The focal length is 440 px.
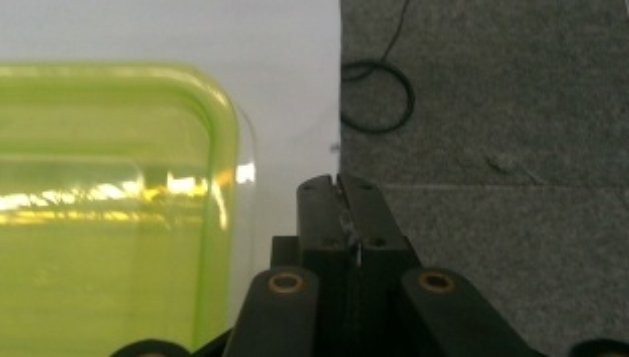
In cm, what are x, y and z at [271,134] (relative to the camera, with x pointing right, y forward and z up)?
(-1.8, 17.6, 1.8)

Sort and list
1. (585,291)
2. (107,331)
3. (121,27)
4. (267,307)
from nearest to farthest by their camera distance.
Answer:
(267,307), (107,331), (121,27), (585,291)

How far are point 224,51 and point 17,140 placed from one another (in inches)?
3.55

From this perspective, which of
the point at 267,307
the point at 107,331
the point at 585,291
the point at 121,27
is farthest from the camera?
the point at 585,291

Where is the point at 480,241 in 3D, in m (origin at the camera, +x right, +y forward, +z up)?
(0.332, 0.887, -0.125)

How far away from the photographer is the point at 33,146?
0.17m

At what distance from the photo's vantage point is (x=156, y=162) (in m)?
0.17

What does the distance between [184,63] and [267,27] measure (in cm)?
3.9

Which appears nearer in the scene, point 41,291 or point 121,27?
point 41,291

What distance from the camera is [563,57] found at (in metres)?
1.03

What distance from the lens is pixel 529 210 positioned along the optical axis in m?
0.91

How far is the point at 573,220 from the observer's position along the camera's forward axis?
2.979 feet

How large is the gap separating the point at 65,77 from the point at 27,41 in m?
0.04

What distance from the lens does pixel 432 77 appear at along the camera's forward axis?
1.00 m

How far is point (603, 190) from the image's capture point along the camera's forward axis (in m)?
0.93

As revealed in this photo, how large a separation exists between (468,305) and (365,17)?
1056 mm

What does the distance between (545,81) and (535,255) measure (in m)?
0.40

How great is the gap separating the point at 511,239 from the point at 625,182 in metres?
0.29

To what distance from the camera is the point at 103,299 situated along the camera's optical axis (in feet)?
0.51

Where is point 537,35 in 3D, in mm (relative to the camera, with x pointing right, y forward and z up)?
(517, 1042, 333)

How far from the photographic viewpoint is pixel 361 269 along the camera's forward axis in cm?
7.7

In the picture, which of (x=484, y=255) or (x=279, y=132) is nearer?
(x=279, y=132)

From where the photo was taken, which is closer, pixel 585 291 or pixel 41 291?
pixel 41 291
